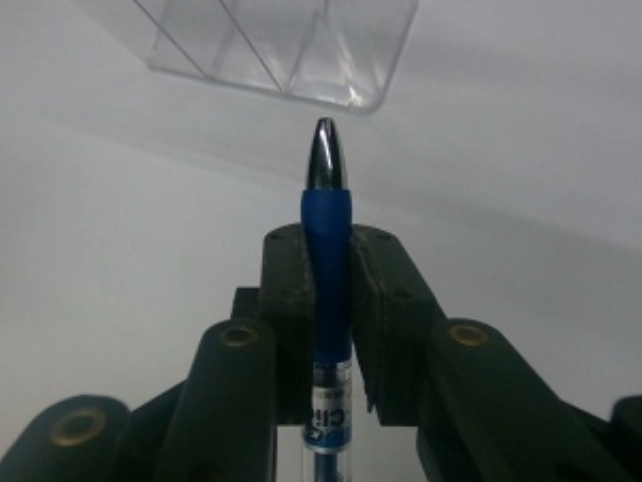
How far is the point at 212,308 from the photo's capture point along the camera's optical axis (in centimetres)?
19.5

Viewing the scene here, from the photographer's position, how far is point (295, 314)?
0.244 feet

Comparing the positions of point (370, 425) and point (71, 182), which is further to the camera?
point (71, 182)

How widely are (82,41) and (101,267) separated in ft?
0.423

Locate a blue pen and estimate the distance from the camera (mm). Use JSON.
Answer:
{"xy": [327, 237], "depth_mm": 99}

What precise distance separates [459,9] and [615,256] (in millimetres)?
111

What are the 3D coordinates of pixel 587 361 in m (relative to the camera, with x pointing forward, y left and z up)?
(0.157, -0.086, -0.039)

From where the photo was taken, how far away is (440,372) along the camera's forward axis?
6.7 centimetres

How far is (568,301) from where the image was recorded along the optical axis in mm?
162

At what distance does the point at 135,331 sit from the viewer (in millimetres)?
202

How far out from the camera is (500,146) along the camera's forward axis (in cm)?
17.7

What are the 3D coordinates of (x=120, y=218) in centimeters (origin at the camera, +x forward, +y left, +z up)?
(21.5, 9.6, 1.1)

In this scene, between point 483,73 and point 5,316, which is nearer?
point 483,73

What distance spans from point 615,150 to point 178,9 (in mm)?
204

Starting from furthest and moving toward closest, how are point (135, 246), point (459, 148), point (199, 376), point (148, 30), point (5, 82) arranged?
point (5, 82), point (148, 30), point (135, 246), point (459, 148), point (199, 376)

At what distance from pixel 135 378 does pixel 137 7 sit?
0.189 m

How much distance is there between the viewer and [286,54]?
0.681ft

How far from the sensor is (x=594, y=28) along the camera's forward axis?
0.176m
